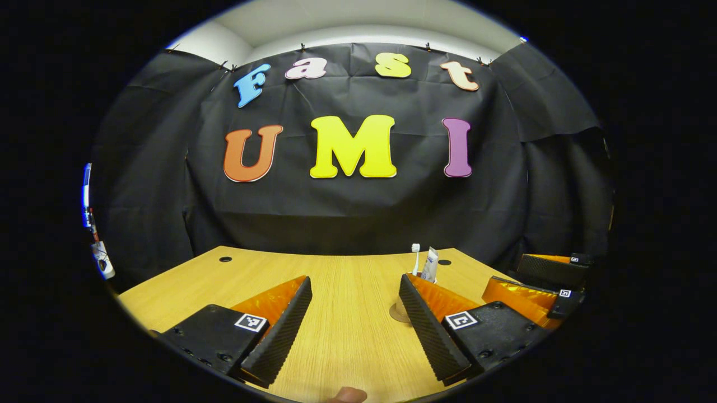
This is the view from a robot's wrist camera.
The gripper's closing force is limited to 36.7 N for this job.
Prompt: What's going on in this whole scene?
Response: A fisheye camera looks out over a light wooden table, with black and orange gripper jaws in the foreground. A toothbrush and a pale tube stand on the right side of the table. Behind it, a black curtain is decorated with big colourful letters.

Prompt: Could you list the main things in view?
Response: Table, gripper jaws, toothbrush, tube, colourful letters, black curtain

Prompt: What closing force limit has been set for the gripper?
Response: The gripper's closing force is limited to 36.7 N.

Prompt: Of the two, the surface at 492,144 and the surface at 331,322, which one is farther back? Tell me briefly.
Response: Farther: the surface at 492,144

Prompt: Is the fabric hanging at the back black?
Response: Yes, it's black.

